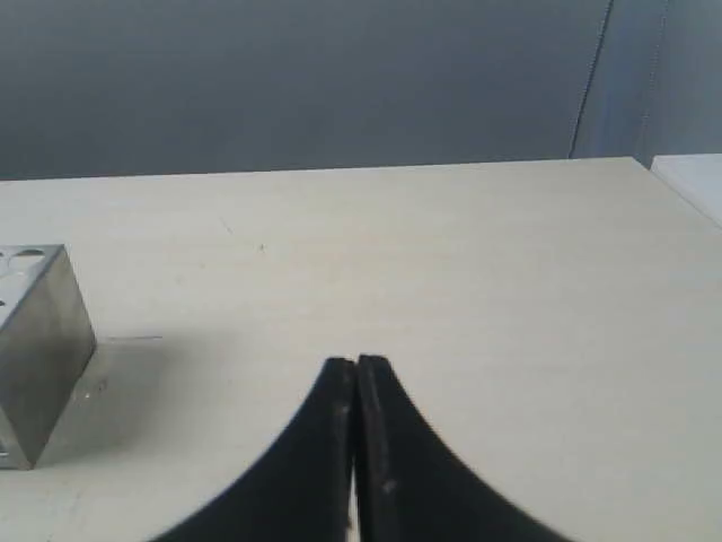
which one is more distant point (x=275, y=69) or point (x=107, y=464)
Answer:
point (x=275, y=69)
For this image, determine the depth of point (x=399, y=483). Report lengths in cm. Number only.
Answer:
7.1
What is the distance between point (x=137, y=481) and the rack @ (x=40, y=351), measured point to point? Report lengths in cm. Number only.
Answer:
9.7
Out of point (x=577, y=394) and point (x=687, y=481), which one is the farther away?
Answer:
point (x=577, y=394)
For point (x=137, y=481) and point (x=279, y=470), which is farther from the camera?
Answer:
point (x=137, y=481)
